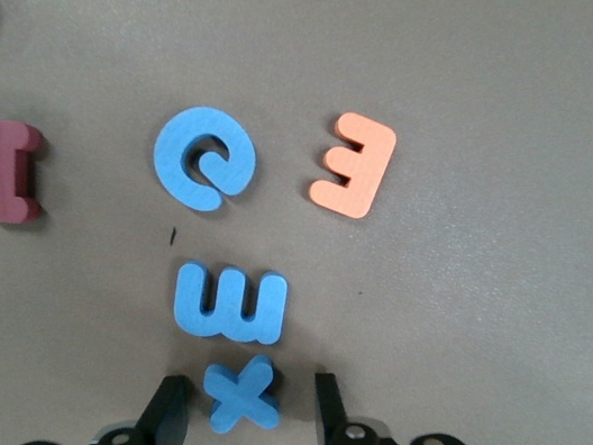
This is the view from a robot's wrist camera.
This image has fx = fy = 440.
Work out how far the point at (513, 106) is from the camera's viewpoint. Report lengths in cm. Answer: about 15.5 cm
How far off is the point at (319, 2) from whoever took this picture (cm)? Answer: about 14.7 cm
camera to the point at (410, 323) distance pls
Report lengths in cm. Answer: about 15.7 cm
Check: the point at (1, 378) nearer than 6 cm to camera? Answer: no
For this image, determine the depth of the point at (516, 194). Report lengths in cm. Answer: about 15.8 cm
